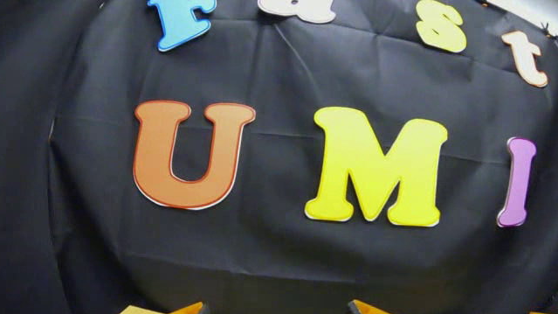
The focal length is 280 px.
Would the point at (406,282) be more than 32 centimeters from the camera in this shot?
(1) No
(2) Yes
2
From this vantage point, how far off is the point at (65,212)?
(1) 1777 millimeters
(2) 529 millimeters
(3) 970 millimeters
2
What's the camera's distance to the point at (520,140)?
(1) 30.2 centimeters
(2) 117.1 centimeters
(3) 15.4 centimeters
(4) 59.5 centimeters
4
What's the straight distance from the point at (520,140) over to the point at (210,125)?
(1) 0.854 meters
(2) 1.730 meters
1
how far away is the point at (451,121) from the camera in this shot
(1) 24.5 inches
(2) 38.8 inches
1
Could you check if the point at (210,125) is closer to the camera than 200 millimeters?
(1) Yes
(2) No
2
